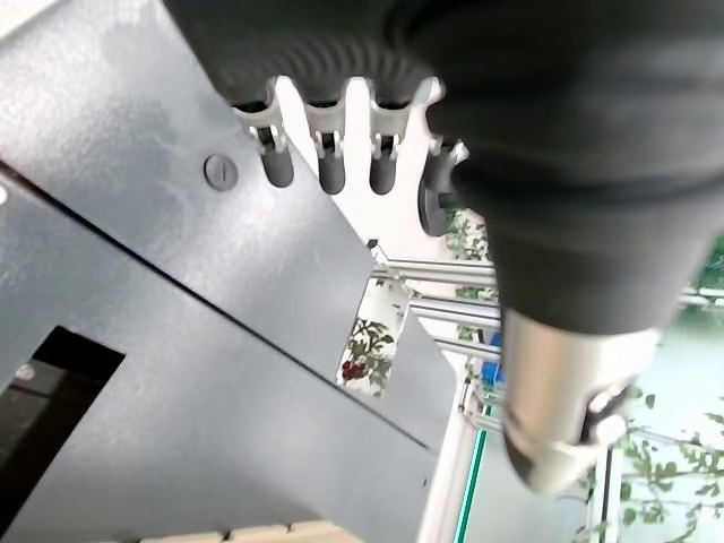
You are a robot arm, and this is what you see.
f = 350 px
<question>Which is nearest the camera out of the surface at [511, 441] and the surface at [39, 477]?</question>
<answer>The surface at [511, 441]</answer>
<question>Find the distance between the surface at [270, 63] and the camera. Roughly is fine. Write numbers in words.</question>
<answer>Eight centimetres</answer>
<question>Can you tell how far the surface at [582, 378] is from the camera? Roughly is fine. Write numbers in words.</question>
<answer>Six centimetres</answer>
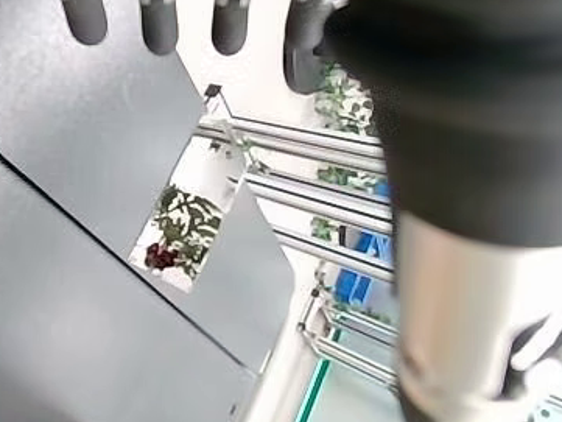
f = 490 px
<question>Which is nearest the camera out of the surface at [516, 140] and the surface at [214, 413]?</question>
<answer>The surface at [516, 140]</answer>
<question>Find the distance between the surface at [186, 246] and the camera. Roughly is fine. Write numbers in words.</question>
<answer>Forty-two centimetres</answer>
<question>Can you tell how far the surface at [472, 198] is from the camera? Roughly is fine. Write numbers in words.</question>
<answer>Six centimetres</answer>
